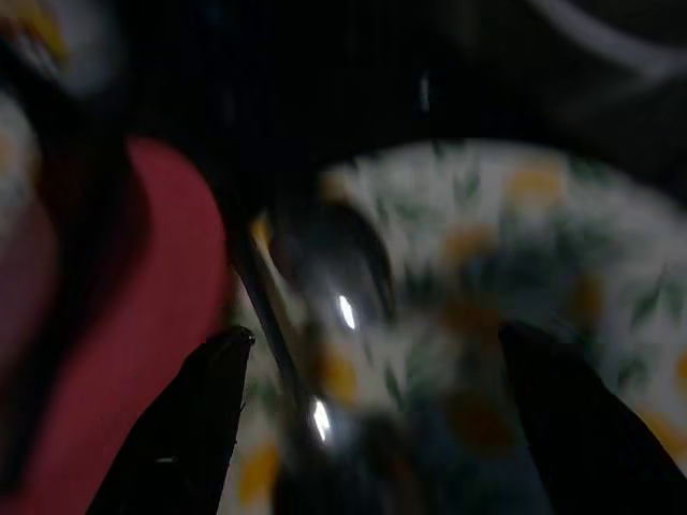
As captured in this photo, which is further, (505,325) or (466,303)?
(466,303)

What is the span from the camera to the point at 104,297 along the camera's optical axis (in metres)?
0.176

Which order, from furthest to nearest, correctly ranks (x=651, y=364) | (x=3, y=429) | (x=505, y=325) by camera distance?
(x=3, y=429)
(x=651, y=364)
(x=505, y=325)

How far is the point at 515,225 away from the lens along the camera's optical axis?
16.3 cm

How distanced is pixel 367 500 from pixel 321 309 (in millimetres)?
63

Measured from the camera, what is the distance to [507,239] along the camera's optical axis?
161 millimetres

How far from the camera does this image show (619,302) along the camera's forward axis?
0.458ft

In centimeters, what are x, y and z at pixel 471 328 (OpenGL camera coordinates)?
(4.2, -2.4, -14.4)

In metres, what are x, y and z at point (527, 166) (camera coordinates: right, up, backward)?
(0.074, 0.036, -0.176)

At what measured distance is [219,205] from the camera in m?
0.190

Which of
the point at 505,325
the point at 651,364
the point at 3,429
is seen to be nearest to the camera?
the point at 505,325

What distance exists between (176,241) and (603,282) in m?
0.162

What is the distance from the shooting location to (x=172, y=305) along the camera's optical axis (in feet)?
0.542

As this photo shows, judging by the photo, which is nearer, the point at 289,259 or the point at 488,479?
the point at 488,479

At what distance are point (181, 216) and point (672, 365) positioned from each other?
0.602 ft

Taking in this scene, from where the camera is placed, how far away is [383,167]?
19.1cm

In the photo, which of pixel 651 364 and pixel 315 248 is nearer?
pixel 651 364

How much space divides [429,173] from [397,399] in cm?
9.6

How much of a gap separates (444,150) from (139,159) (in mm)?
145

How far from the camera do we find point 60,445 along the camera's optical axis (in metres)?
0.148

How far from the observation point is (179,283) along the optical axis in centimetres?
17.0

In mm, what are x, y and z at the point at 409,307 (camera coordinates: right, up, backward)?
(22, -18, -153)
